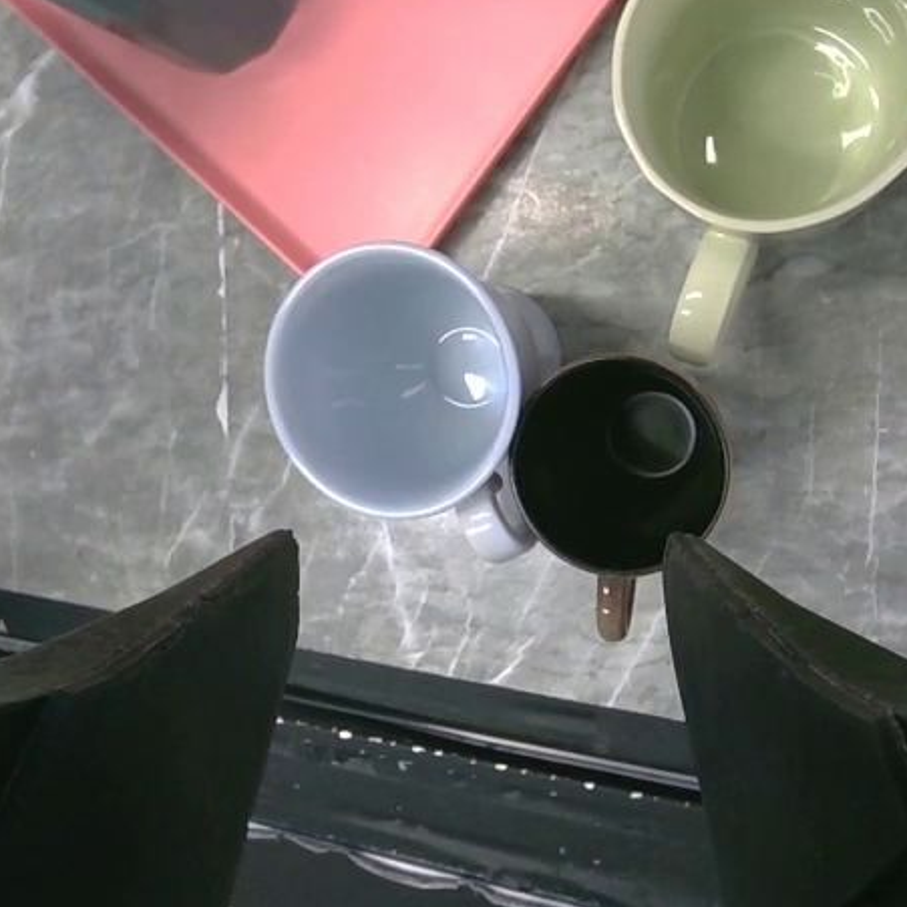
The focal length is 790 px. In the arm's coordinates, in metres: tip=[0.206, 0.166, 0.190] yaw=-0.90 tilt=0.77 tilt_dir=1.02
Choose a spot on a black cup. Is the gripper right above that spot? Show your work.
Black cup: pixel (618, 465)
Where the gripper would land: (642, 434)
Gap right in the image ≈ -0.009 m
Gap up in the image ≈ -0.012 m
Image right, in the arm's axes = (cos(yaw), sin(yaw)) = (cos(-0.90), sin(-0.90)) = (0.622, -0.783)
Image up, in the arm's axes = (-sin(yaw), cos(yaw)) = (0.783, 0.622)
Move = gap right * image right + gap up * image up = -0.009 * (0.622, -0.783) + (-0.012) * (0.783, 0.622) = (-0.015, 0.000) m
Target = tip + move = (0.206, 0.166) + (-0.015, 0.000) = (0.191, 0.166) m
Length of the move = sqrt((-0.015)^2 + 0.000^2) = 0.015 m
Lined up (within 0.02 m)? 0.015 < 0.02, so yes
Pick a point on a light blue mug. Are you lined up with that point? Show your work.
Light blue mug: pixel (395, 379)
Where the gripper would land: (642, 434)
Gap right in the image ≈ -0.085 m
Gap up in the image ≈ 0.023 m
Image right, in the arm's axes = (cos(yaw), sin(yaw)) = (cos(-0.90), sin(-0.90)) = (0.622, -0.783)
Image up, in the arm's axes = (-sin(yaw), cos(yaw)) = (0.783, 0.622)
Move = gap right * image right + gap up * image up = -0.085 * (0.622, -0.783) + 0.023 * (0.783, 0.622) = (-0.035, 0.081) m
Target = tip + move = (0.206, 0.166) + (-0.035, 0.081) = (0.171, 0.247) m
Length of the move = sqrt((-0.035)^2 + 0.081^2) = 0.088 m
Lined up (within 0.02 m)? 0.088 >= 0.02, so no
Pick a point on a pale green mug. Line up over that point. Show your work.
Pale green mug: pixel (785, 87)
Where the gripper would land: (642, 434)
Gap right in the image ≈ 0.048 m
Gap up in the image ≈ 0.125 m
Image right, in the arm's axes = (cos(yaw), sin(yaw)) = (cos(-0.90), sin(-0.90)) = (0.622, -0.783)
Image up, in the arm's axes = (-sin(yaw), cos(yaw)) = (0.783, 0.622)
Move = gap right * image right + gap up * image up = 0.048 * (0.622, -0.783) + 0.125 * (0.783, 0.622) = (0.128, 0.040) m
Target = tip + move = (0.206, 0.166) + (0.128, 0.040) = (0.334, 0.206) m
Length of the move = sqrt(0.128^2 + 0.040^2) = 0.134 m
Lined up before the move (within 0.02 m)? 0.134 >= 0.02, so no
